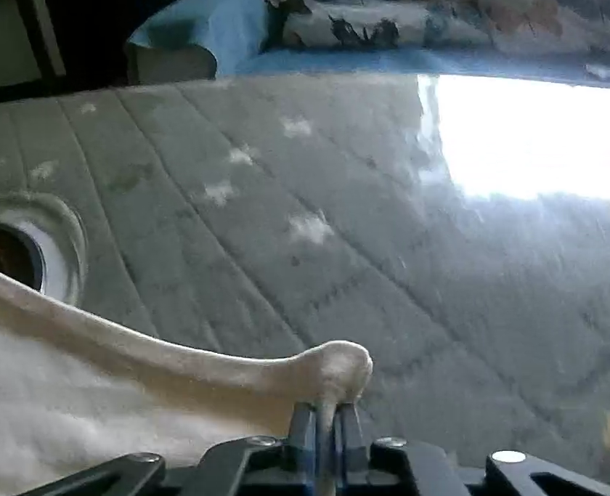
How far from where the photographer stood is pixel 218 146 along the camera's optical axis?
14.04 inches

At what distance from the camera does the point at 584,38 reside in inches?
50.02

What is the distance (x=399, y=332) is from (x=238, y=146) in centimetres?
19.2

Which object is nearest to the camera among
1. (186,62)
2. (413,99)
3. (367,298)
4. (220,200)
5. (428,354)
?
(428,354)

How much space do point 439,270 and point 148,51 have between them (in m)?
1.104

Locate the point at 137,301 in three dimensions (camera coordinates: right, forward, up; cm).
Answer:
(-8.0, 24.8, -2.4)

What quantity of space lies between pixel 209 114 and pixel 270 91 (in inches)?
2.14

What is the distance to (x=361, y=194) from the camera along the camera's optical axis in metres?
0.290

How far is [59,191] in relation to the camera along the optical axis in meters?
0.345

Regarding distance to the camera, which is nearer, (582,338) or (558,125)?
(582,338)

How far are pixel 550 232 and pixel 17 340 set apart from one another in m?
0.255

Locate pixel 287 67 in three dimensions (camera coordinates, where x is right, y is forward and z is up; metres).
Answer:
(-0.047, 1.313, 0.455)

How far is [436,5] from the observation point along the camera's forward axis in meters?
1.368

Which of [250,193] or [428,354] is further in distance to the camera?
[250,193]

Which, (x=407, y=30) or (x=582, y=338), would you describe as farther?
(x=407, y=30)

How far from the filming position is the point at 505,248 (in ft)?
0.795

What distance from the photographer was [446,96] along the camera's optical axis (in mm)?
375

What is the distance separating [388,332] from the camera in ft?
0.700

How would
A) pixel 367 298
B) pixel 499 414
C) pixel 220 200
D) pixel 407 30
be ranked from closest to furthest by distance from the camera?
pixel 499 414 < pixel 367 298 < pixel 220 200 < pixel 407 30

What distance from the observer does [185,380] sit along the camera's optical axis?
0.571 ft

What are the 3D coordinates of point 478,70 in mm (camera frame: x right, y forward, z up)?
(415, 1214, 436)

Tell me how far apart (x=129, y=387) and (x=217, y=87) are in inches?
12.75

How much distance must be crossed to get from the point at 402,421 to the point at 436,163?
0.172m
